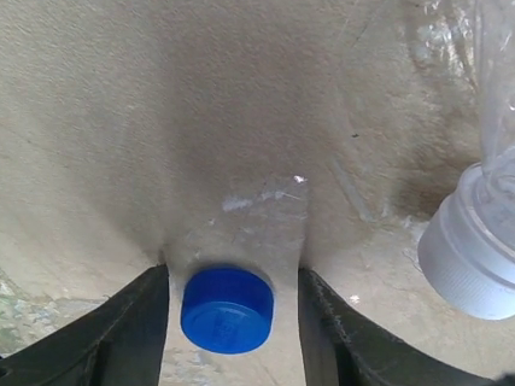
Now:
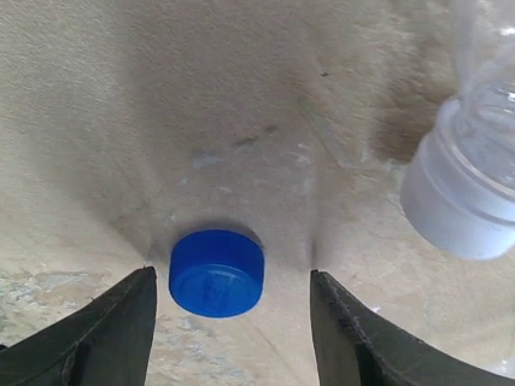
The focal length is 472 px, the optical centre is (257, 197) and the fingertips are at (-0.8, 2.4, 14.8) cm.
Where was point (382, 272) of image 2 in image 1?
[392, 321]
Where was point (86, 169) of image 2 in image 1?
[120, 204]
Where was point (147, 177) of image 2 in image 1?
[178, 216]
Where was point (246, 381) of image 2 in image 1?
out of view
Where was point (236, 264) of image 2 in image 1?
[248, 303]
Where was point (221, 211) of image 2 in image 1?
[243, 252]
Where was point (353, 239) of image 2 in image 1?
[367, 287]
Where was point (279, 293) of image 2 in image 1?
[289, 334]
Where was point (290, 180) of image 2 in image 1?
[312, 228]
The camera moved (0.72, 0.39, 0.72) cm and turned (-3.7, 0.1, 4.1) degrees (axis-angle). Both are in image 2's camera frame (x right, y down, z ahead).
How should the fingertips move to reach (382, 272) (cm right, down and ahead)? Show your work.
Same point in image 1: (392, 321)
Lens distortion: small
With the camera's turn undone = (392, 321) rotated by (3.7, -0.1, -4.1) degrees = (397, 279)
Disparity in x = 397 − 382 = 15 px
Pixels from centre = 397 − 257 = 140 px
Depth = (focal length × move right − pixels from centre × move ahead) ÷ disparity = (472 × 0.72 − 140 × 0.72) ÷ 15 = (339.84 − 100.8) ÷ 15 = 239.04 ÷ 15 = 15.9 cm
Right of the camera = (x − centre x) × depth ÷ focal length = (382 − 257) × 15.9 ÷ 472 = 4.2 cm
Down from the camera = (y − centre y) × depth ÷ focal length = (272 − 197) × 15.9 ÷ 472 = 2.5 cm
From the fingertips = (right, down, depth) − fingertips = (4.2, 2.5, 15.9) − (-0.8, 2.4, 14.8) = (5.0, 0.1, 1.1) cm
If I closed now, would that point be between the fingertips? no
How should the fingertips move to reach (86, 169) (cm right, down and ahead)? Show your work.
Same point in image 1: (120, 204)
Lens distortion: small
With the camera's turn undone = (120, 204) rotated by (3.7, -0.1, -4.1) degrees = (119, 183)
Disparity in x = 119 − 86 = 33 px
Pixels from centre = 119 − 257 = -138 px
Depth = (focal length × move right − pixels from centre × move ahead) ÷ disparity = (472 × 0.72 − (-138) × 0.72) ÷ 33 = (339.84 − (-99.36)) ÷ 33 = 439.2 ÷ 33 = 13.3 cm
Right of the camera = (x − centre x) × depth ÷ focal length = (86 − 257) × 13.3 ÷ 472 = -4.8 cm
Down from the camera = (y − centre y) × depth ÷ focal length = (169 − 197) × 13.3 ÷ 472 = -0.8 cm
From the fingertips = (right, down, depth) − fingertips = (-4.8, -0.8, 13.3) − (-0.8, 2.4, 14.8) = (-4.0, -3.2, -1.5) cm
If I closed now, would that point be between the fingertips? no
